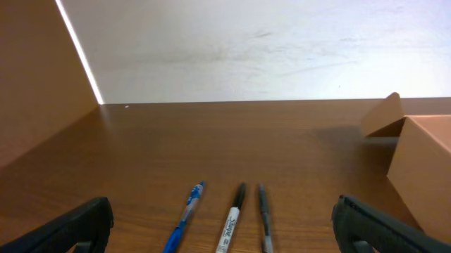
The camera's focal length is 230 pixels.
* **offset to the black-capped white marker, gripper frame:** Right 9mm, down 154mm and forward 134mm
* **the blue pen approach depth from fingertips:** 170mm
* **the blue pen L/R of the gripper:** Left
